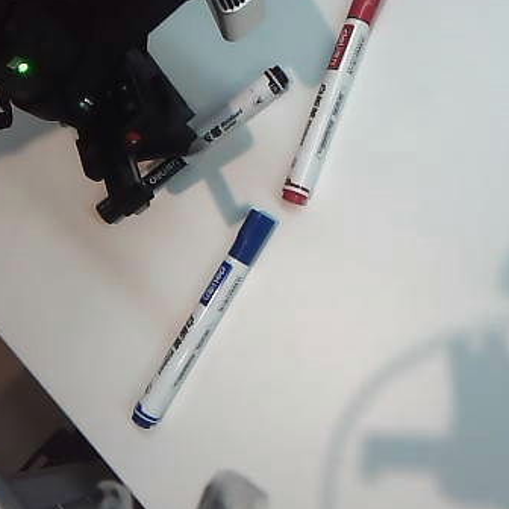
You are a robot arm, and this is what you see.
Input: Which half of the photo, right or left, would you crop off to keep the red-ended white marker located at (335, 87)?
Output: left
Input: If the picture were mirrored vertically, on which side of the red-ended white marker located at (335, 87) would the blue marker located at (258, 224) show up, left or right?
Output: left
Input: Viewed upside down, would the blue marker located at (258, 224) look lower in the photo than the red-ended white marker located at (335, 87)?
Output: no
